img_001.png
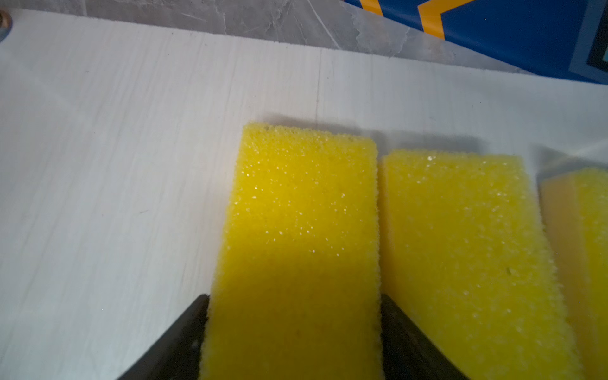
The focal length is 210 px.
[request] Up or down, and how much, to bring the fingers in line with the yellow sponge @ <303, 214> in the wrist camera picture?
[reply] Up by 39 millimeters
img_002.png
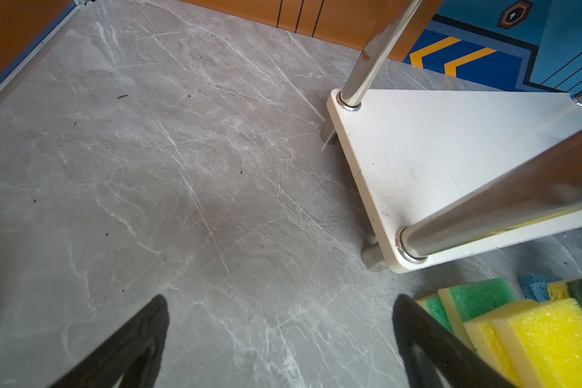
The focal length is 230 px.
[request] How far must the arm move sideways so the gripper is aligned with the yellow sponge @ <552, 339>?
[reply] Right by 198 millimeters
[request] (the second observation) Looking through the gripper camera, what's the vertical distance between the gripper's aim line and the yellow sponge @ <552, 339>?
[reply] Down by 86 millimeters
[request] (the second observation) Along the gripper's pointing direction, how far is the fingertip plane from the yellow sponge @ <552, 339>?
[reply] 38 millimeters
